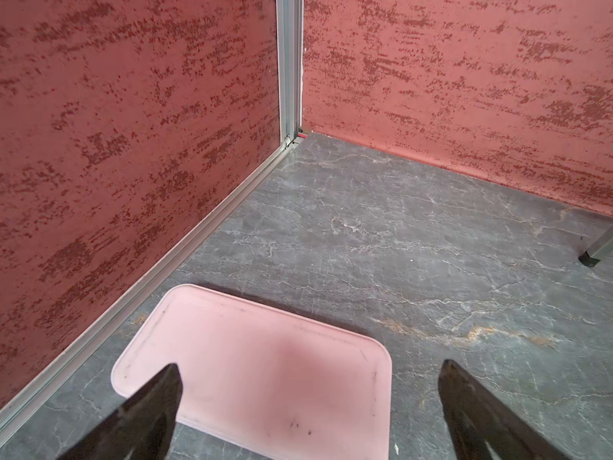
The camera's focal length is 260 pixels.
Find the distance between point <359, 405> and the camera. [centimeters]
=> 18 centimetres.
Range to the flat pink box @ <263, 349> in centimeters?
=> 21 centimetres.
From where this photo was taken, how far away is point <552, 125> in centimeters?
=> 37 centimetres.
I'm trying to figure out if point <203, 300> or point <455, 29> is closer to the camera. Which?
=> Point <203, 300>.
